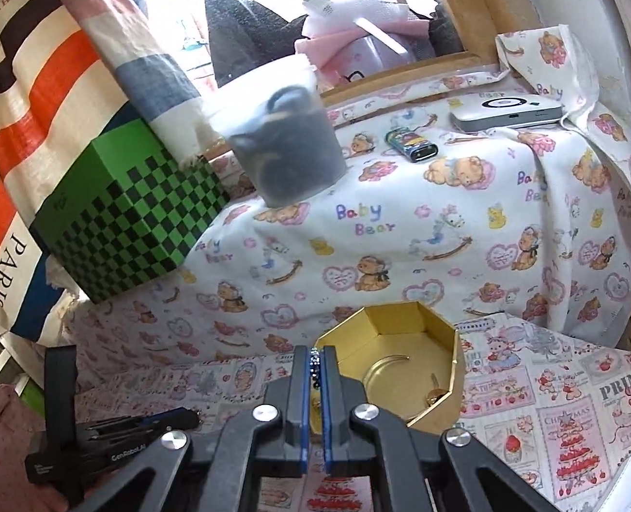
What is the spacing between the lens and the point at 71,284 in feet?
1.046

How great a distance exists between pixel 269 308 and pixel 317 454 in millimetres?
136

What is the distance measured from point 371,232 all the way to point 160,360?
348 millimetres

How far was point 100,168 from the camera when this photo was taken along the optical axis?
0.584 feet

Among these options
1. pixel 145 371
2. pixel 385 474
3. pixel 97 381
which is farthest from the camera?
pixel 97 381

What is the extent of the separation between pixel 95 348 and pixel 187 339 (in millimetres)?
245

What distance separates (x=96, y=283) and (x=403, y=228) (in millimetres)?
312

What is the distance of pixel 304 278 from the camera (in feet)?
0.804

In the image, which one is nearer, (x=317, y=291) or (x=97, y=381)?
(x=317, y=291)

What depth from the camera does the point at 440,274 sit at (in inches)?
8.67

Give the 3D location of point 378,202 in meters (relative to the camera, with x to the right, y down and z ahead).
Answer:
(0.042, -0.036, 0.191)

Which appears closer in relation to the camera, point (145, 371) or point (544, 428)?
point (544, 428)

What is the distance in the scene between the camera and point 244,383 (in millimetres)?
285

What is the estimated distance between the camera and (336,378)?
0.319 ft

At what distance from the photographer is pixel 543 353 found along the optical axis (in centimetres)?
18.1

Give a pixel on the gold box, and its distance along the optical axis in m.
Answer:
(392, 367), 0.227 m

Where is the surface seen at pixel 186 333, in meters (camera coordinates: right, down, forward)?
(-0.152, 0.089, 0.316)

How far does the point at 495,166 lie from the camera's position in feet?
0.535
